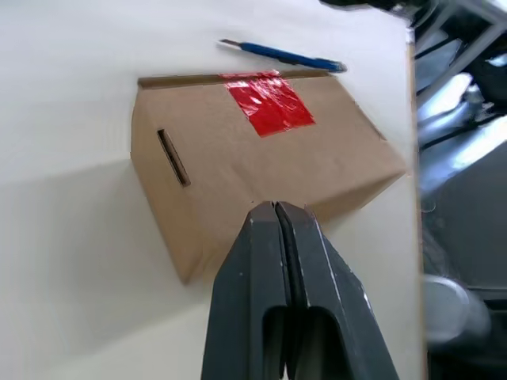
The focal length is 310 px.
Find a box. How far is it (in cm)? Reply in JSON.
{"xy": [207, 166], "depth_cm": 13.9}
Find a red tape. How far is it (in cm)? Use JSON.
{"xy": [268, 100], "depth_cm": 17.7}
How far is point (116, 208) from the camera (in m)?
0.169
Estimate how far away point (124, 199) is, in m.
0.174
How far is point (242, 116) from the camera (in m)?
0.163
